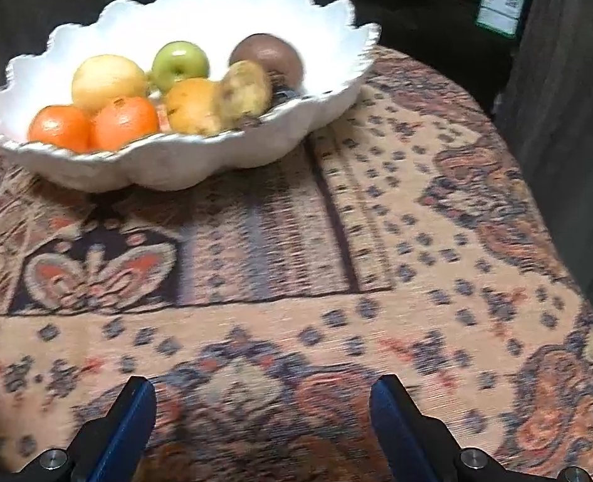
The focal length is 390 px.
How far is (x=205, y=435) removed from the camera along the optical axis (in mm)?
138

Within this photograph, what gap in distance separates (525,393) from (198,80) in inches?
10.19

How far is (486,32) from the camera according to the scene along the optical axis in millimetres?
359

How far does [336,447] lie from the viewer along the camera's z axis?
13.7 cm

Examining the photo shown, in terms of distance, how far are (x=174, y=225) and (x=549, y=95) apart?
441 millimetres

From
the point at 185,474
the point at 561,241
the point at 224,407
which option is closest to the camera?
the point at 185,474

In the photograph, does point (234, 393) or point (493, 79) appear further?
point (493, 79)

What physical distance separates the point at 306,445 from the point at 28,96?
308 millimetres

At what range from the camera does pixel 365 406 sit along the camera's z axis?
0.486 feet

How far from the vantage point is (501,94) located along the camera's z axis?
405mm

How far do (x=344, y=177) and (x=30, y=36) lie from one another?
554 millimetres

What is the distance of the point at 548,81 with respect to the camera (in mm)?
358

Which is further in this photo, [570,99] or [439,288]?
[570,99]

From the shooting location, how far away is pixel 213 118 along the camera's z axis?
213 mm

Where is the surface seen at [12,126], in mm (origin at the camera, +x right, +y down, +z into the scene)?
(-189, -84, 203)

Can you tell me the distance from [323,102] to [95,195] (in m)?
0.15

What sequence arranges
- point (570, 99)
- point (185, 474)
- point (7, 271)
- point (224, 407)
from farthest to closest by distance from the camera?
point (570, 99) → point (7, 271) → point (224, 407) → point (185, 474)

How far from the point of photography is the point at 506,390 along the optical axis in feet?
0.49

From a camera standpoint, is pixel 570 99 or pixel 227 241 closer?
pixel 227 241

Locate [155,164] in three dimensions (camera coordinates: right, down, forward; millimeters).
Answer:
(-62, -35, 163)

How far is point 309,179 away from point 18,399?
203 mm

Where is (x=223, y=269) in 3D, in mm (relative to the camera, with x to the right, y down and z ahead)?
(-36, 14, 191)

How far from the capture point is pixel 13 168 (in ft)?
0.81
